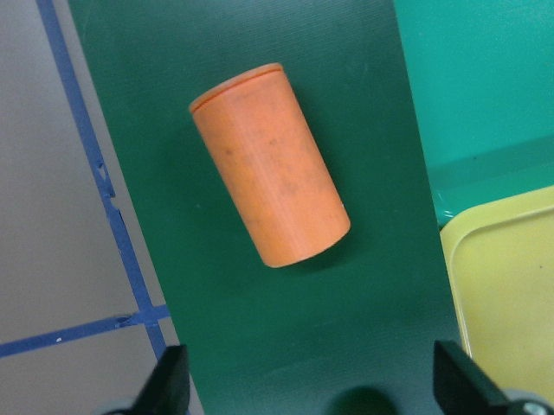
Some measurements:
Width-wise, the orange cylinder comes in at 4.4 cm.
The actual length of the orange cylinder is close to 8.3 cm.
